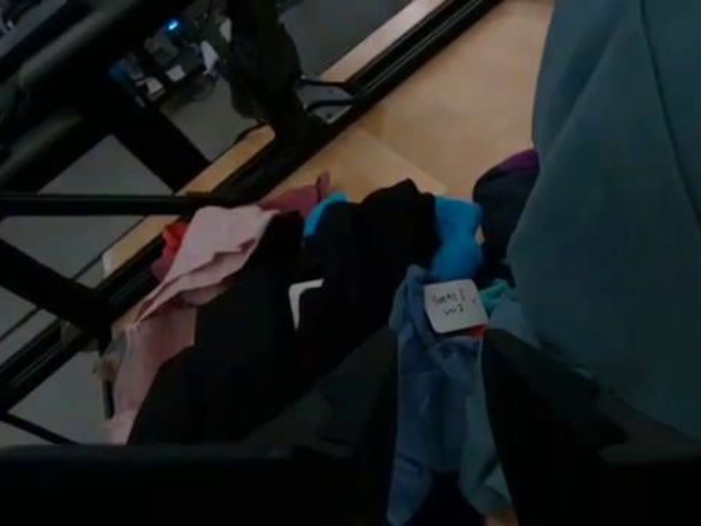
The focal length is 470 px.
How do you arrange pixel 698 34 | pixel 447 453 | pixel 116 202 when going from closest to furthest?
pixel 698 34 → pixel 447 453 → pixel 116 202

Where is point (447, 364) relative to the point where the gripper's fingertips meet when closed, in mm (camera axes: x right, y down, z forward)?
(41, 45, 188)

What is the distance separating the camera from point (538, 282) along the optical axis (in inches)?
5.92

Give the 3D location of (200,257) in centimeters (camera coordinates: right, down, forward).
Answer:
(-12.9, -0.4, 42.6)

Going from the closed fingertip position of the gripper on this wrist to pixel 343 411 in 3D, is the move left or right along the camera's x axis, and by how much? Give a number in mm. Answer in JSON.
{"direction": "left", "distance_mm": 22}

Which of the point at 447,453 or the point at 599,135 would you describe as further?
the point at 447,453

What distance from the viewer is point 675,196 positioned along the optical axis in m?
0.101

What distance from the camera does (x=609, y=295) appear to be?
0.128m

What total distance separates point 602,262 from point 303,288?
8.77 inches

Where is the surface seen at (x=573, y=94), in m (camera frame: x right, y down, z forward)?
(0.063, -0.048, 0.128)

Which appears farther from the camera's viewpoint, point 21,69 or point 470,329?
point 21,69

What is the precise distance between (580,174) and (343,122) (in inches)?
22.04

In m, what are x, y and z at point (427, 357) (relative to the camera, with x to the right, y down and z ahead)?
(0.049, 0.060, 0.297)

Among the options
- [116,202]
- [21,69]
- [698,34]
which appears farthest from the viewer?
[21,69]

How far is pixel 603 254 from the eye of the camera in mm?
125

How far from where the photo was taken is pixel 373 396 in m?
0.070

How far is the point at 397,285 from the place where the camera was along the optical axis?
31.5cm

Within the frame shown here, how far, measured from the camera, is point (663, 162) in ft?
0.331

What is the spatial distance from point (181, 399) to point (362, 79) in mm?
529

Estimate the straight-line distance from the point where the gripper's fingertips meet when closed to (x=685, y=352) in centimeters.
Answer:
6.6

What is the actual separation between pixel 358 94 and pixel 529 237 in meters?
0.563

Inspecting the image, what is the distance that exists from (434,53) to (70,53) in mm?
627

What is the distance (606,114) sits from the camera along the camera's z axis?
0.364 ft

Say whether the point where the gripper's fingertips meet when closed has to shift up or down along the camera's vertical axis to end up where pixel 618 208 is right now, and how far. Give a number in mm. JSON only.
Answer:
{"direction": "up", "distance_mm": 33}

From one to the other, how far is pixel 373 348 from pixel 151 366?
377 millimetres

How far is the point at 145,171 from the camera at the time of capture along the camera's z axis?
1069mm

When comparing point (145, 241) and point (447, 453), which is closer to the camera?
point (447, 453)
